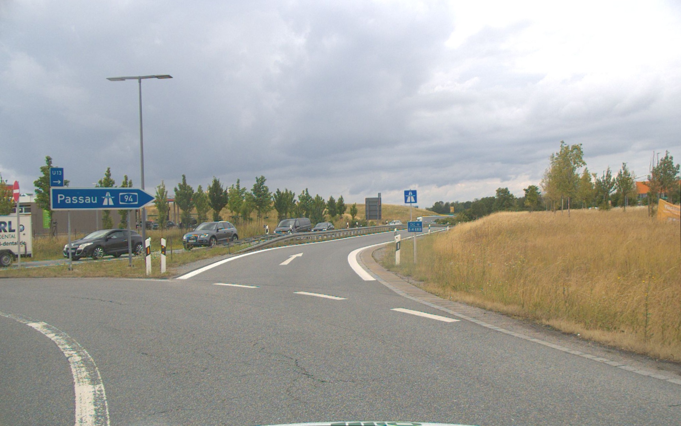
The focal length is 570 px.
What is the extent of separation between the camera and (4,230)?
954 inches

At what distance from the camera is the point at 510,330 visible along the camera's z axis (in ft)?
24.8

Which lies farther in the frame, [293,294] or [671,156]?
[671,156]

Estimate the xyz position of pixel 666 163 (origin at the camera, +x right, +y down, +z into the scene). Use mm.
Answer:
(24324, -3339, 43402)

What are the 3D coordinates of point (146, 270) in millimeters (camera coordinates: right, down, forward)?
(-5938, 1734, 17022)

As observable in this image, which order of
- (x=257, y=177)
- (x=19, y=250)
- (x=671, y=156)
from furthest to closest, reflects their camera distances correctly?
(x=257, y=177)
(x=671, y=156)
(x=19, y=250)

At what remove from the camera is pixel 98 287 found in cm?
1373

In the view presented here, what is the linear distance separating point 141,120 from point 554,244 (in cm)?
1603

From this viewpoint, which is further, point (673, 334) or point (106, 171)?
point (106, 171)

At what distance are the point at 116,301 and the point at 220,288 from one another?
7.77 ft

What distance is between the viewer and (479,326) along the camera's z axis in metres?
7.86

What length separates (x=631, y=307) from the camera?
8585 mm

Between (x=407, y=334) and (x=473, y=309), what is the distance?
2.39 metres

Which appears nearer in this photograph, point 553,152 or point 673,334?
point 673,334

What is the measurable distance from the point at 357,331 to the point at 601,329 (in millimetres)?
3052

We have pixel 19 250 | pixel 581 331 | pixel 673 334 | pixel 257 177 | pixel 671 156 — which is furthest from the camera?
pixel 257 177

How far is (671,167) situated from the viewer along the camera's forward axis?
4350 centimetres

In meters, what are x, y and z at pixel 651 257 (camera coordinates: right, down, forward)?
(6.95, 1.04, 13.05)

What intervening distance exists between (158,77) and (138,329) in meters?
16.6

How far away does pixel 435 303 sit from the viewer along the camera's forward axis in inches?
400

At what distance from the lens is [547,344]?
6.79 m

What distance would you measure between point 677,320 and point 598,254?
7.63 m

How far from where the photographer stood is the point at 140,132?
22712mm
